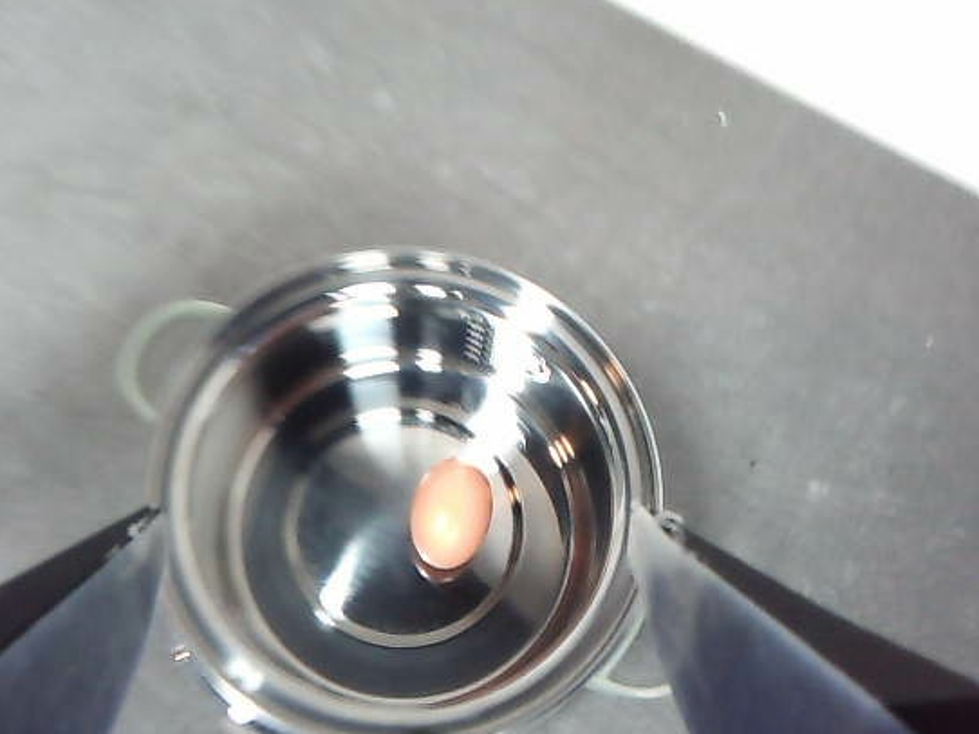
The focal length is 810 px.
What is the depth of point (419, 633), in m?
0.435
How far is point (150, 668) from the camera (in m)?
0.457
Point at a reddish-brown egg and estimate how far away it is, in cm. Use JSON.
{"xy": [454, 514], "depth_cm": 40.4}
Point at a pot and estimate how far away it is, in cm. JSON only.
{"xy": [212, 537], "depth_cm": 38.1}
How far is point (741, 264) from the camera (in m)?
0.563
